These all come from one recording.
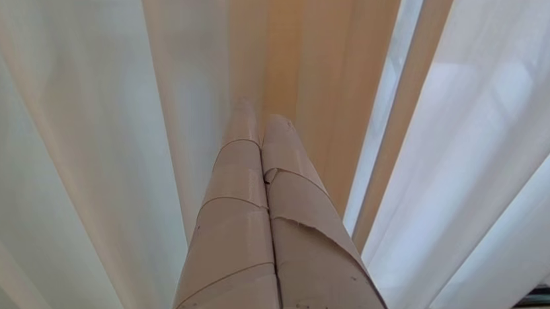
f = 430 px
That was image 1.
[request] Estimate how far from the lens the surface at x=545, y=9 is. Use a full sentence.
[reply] From where the picture was taken, the surface at x=545, y=9 is about 51.7 centimetres away.
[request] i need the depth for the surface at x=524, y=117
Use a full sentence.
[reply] The photo places the surface at x=524, y=117 at a depth of 61.0 centimetres.
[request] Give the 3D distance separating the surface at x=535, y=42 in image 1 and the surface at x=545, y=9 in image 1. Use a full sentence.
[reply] The actual distance between the surface at x=535, y=42 in image 1 and the surface at x=545, y=9 in image 1 is close to 4.1 centimetres.
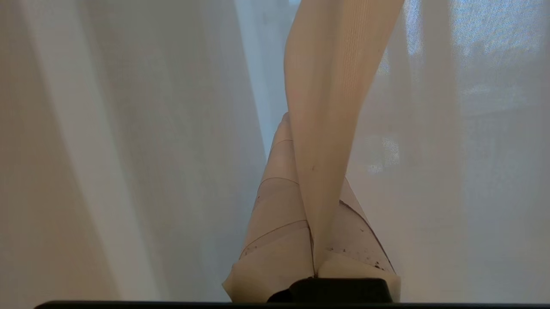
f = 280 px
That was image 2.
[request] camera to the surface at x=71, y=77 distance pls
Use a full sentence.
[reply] The range from the camera to the surface at x=71, y=77 is 33.5 centimetres.
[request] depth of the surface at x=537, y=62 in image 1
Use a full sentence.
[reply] The range from the camera to the surface at x=537, y=62 in image 1 is 56.2 centimetres.
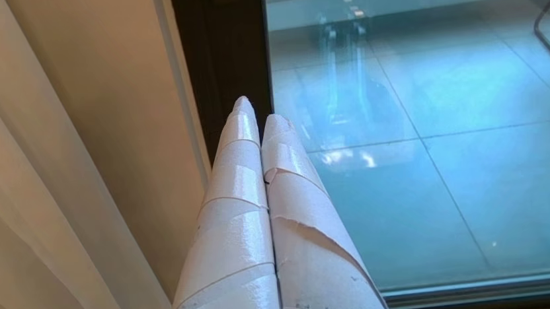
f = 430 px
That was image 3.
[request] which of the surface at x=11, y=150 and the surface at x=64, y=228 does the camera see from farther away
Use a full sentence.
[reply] Checking the surface at x=11, y=150 against the surface at x=64, y=228, the farther from the camera turns out to be the surface at x=64, y=228.
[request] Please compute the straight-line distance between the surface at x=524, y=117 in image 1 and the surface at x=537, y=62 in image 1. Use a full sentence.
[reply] distance from the surface at x=524, y=117 in image 1 to the surface at x=537, y=62 in image 1 is roughly 8.0 centimetres
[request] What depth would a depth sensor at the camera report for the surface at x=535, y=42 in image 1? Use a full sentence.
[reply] The estimated depth of the surface at x=535, y=42 in image 1 from the camera is 54.5 centimetres.
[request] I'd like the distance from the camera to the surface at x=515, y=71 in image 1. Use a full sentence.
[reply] The surface at x=515, y=71 in image 1 is at a depth of 57.4 centimetres.
